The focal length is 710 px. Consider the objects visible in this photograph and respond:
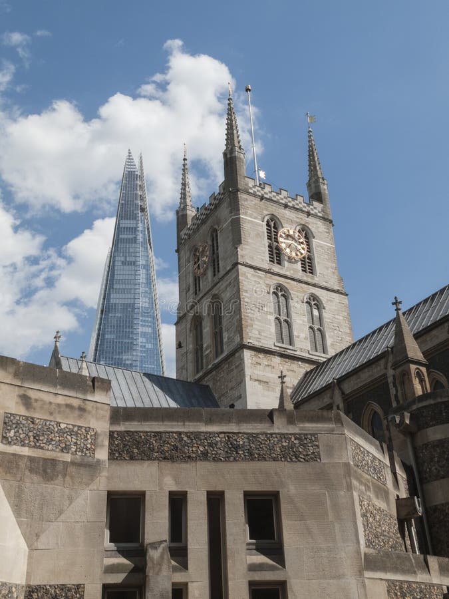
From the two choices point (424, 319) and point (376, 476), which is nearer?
point (376, 476)

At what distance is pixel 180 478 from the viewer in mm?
15250

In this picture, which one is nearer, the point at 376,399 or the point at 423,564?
the point at 423,564

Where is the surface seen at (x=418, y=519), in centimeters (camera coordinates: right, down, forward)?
(552, 627, 2033)

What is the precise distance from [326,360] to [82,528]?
28490mm

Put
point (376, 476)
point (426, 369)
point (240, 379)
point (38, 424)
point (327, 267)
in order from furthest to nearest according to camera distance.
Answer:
point (327, 267) > point (240, 379) > point (426, 369) > point (376, 476) > point (38, 424)

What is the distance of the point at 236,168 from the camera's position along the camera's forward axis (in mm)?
47844

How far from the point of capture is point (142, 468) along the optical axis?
15.2 metres

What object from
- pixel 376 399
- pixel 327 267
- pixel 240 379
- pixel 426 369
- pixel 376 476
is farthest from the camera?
pixel 327 267

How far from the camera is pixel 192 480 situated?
601 inches

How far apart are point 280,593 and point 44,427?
5.98 meters

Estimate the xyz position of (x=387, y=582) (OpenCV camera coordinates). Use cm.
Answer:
(353, 614, 1545)

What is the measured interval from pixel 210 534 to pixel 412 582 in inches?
194

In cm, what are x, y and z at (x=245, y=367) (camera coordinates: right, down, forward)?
(120, 386, 4031)

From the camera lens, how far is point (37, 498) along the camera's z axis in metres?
13.9

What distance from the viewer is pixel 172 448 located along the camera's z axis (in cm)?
1552

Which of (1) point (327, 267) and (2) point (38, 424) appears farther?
(1) point (327, 267)

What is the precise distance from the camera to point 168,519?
14.9 m

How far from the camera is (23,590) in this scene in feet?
43.3

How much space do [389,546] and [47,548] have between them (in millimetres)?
8158

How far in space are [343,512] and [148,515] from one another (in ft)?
14.0

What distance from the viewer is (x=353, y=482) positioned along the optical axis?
16.0 m

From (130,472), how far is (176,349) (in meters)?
34.3
